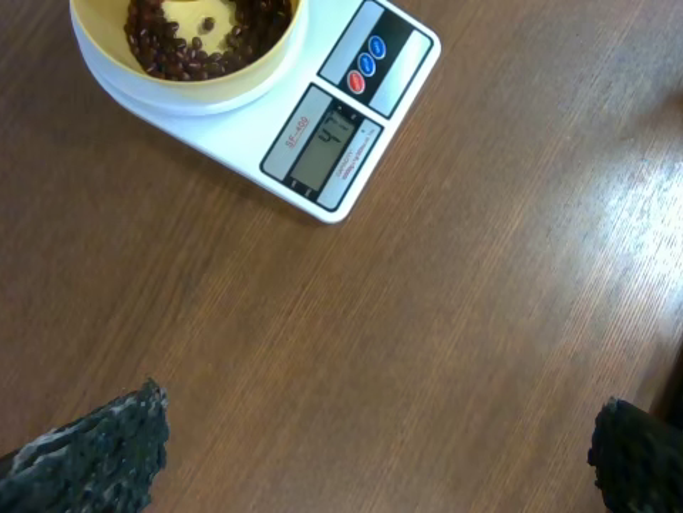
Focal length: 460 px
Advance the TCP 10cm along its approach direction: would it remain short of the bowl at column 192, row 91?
Yes
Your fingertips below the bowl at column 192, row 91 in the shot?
Yes
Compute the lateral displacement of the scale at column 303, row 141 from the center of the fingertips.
Left by 5.4cm
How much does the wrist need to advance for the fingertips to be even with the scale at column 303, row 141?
About 22.8cm
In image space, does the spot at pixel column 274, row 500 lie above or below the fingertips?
Below
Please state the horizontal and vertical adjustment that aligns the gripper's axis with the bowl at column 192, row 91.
Left by 10.4cm and up by 4.4cm
